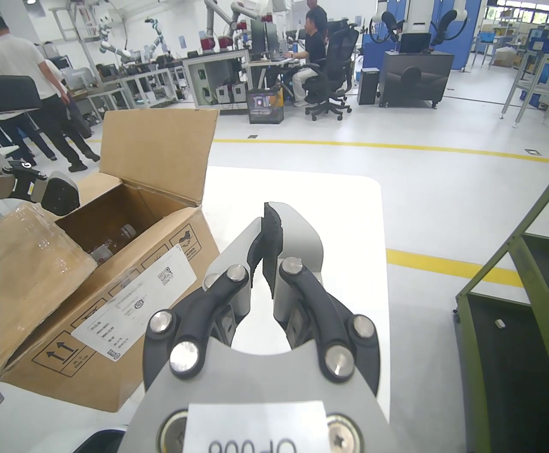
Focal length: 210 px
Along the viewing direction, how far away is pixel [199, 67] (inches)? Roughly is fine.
126
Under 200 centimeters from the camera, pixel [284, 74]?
nope
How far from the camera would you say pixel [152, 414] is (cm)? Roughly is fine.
5
